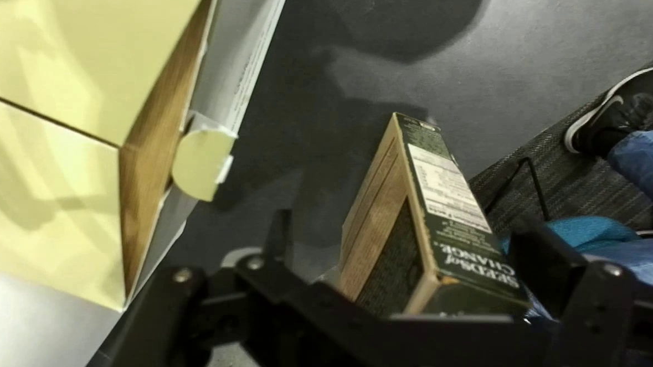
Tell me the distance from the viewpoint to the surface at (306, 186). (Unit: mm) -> Estimated at 314 mm.
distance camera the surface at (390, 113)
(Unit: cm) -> I'd estimate 28.4 cm.
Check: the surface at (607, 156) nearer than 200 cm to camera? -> yep
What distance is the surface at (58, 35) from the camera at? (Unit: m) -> Roughly 0.123 m from the viewpoint.
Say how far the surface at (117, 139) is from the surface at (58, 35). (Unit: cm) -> roughly 3.4 cm
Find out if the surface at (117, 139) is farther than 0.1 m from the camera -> yep
